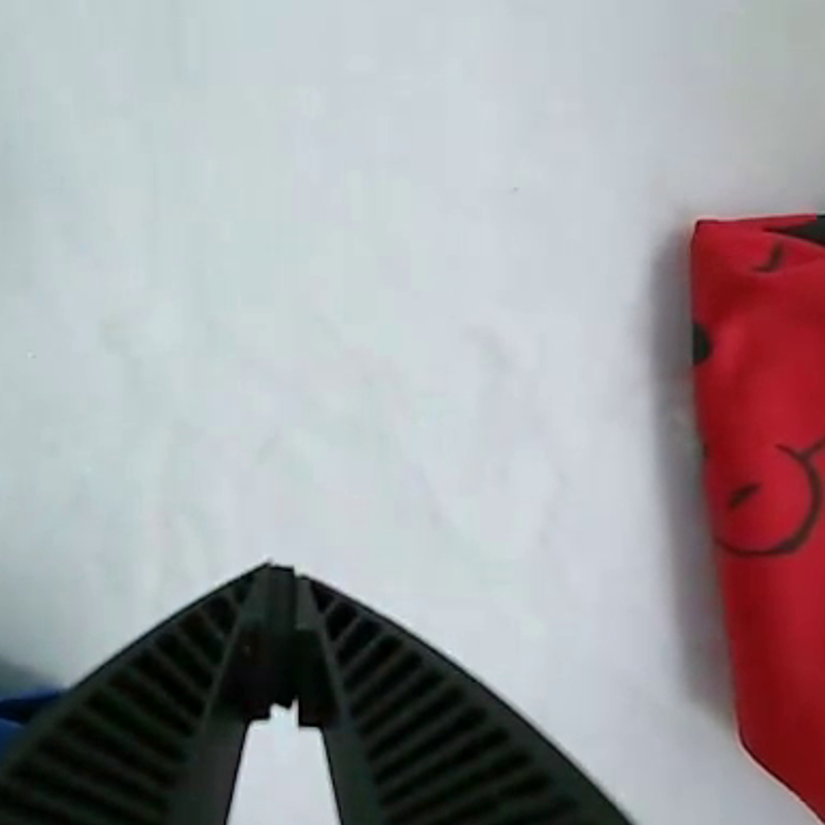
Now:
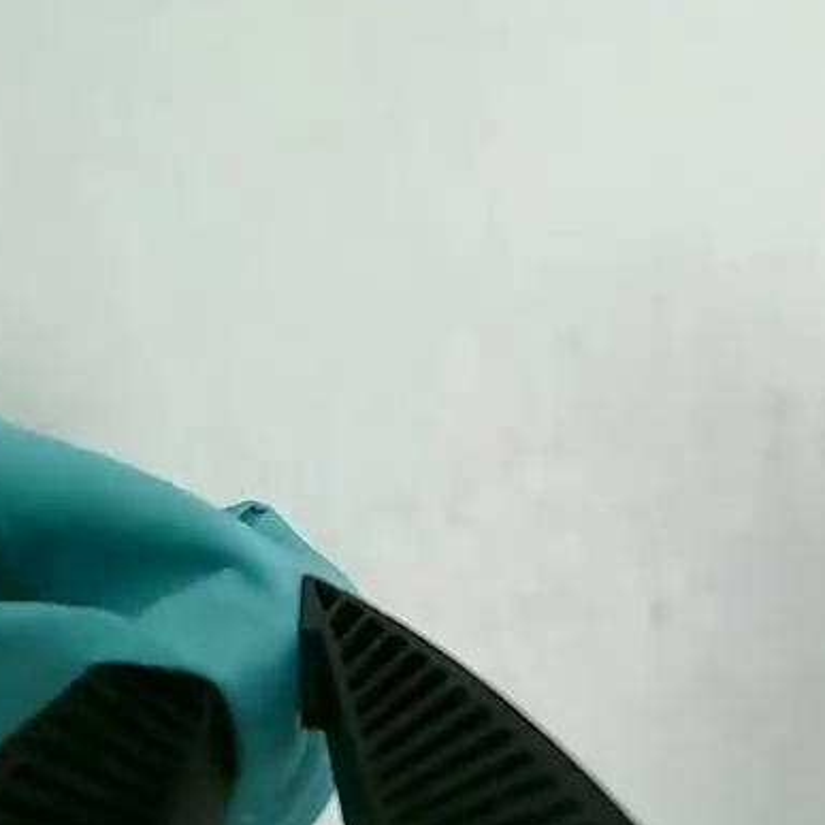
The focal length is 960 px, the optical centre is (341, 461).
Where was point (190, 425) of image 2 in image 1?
[415, 193]
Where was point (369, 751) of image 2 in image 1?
on the gripper
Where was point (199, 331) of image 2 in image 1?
[466, 47]
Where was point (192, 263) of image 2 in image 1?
out of view
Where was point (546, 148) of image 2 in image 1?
out of view
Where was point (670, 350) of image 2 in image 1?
out of view
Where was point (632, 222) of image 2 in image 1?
out of view
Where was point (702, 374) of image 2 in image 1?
out of view
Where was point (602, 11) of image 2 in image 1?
out of view
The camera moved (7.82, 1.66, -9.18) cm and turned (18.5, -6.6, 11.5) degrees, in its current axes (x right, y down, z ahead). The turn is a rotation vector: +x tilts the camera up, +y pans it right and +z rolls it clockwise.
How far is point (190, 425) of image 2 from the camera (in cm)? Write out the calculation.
Match in image 1: (415, 193)
Lens distortion: small
Corrected for the turn = (415, 193) rotated by (-18.5, 6.6, -11.5) degrees = (500, 487)
Disparity in x = 500 - 190 = 310 px
Pixels from centre = 500 - 341 = 159 px
Depth = (focal length × move right - pixels from centre × move ahead) / disparity = (960 × 7.82 - 159 × (-9.18)) / 310 = (7507.2 - (-1459.62)) / 310 = 8966.82 / 310 = 28.9 cm
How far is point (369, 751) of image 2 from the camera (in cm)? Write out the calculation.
Match in image 1: it moves with the camera, so can't triangulate
Depth ≈ 9.6 cm
